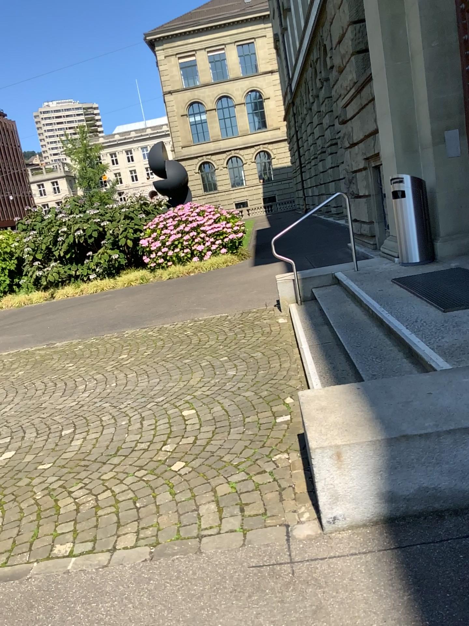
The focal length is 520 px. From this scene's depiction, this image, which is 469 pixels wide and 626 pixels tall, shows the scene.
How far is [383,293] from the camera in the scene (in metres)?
4.79

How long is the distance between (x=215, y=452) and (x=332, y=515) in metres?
1.08

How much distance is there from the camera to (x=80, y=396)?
472 cm

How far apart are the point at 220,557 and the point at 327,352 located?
2.32 m

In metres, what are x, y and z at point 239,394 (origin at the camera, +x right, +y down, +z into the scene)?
(0.05, 0.70, 4.12)

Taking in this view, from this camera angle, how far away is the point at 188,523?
2.52m

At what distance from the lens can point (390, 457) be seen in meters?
2.23

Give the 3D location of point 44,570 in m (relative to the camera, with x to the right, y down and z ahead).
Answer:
(-0.88, 1.22, 2.39)

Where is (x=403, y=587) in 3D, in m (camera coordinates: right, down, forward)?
(0.62, 1.02, 1.88)

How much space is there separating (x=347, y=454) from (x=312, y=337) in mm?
2637

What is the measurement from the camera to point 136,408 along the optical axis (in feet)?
13.9

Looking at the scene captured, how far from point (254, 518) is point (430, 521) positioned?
79 cm

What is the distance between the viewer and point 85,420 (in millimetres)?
4102

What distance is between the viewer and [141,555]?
7.74 feet

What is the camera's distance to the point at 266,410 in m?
3.68

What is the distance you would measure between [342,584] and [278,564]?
28cm

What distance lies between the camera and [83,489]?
3016 millimetres

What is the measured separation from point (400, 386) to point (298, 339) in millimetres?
2374
